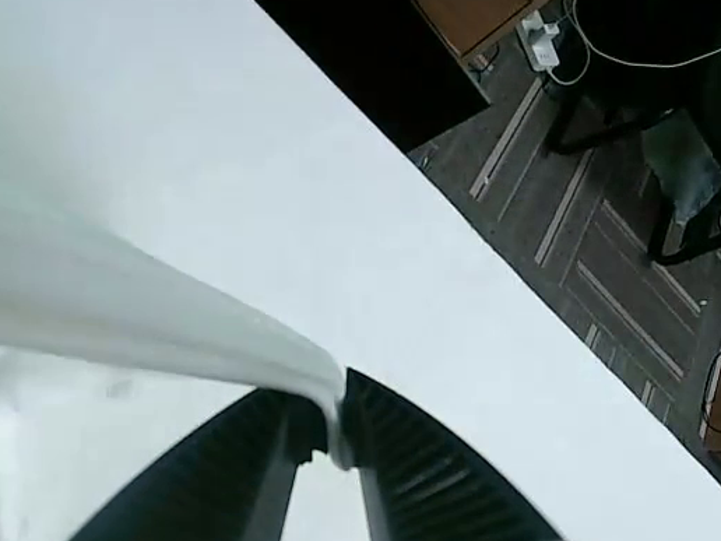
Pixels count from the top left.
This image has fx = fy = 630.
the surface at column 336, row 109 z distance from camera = 0.405 m
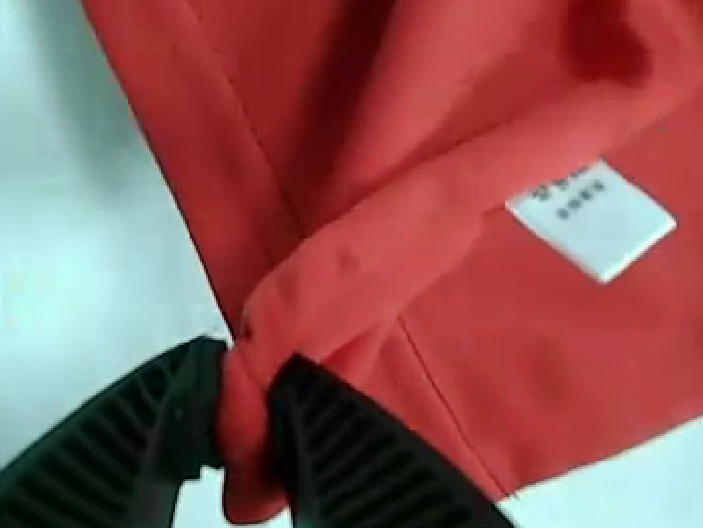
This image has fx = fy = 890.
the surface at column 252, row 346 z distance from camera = 0.132 m
